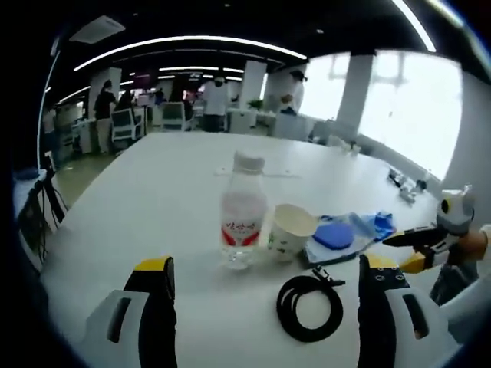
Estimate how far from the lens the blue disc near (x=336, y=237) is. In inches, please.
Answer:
Around 12.3 inches.
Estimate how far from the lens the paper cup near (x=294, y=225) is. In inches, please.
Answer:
Around 9.0 inches.
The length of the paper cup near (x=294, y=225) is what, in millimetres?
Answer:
Around 91 millimetres, longest side.
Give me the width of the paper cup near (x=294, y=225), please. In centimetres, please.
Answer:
Maybe 5.5 centimetres.
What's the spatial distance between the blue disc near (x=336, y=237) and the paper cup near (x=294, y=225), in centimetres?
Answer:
About 15.0 centimetres apart.
